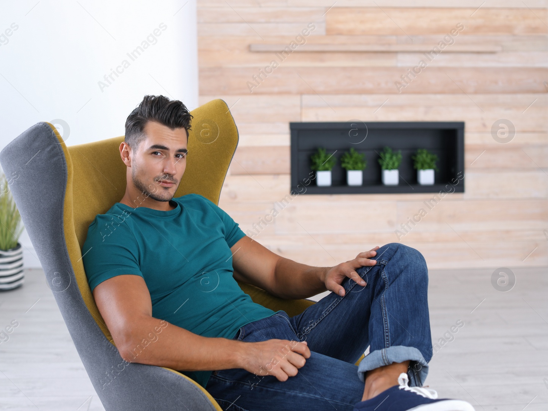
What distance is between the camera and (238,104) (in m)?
3.41

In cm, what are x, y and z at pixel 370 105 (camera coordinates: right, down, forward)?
(66, -69, 346)

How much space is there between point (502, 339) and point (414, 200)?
1342mm

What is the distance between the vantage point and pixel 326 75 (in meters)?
3.41

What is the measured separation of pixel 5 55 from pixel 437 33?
296 centimetres

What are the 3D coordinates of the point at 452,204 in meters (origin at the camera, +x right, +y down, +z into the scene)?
(1.25, -0.01, 3.54)

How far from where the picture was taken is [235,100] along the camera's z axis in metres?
3.41

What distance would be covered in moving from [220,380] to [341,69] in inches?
105

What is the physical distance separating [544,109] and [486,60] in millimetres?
552

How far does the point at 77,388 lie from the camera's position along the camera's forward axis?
6.52 ft

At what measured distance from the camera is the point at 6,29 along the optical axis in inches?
137

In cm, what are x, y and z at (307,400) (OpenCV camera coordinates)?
(7, 43, 111)

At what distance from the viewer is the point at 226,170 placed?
1751 mm

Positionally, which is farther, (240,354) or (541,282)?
(541,282)

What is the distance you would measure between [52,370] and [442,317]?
1.89 meters

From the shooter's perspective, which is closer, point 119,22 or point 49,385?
point 49,385

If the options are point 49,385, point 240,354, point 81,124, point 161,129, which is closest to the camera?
point 240,354

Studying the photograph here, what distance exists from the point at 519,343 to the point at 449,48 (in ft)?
6.64

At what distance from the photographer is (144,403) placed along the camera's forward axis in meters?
1.08

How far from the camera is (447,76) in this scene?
3457mm

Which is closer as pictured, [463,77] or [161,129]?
[161,129]

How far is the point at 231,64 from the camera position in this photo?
3375 millimetres

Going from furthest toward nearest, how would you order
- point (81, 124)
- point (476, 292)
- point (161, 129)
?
point (81, 124)
point (476, 292)
point (161, 129)
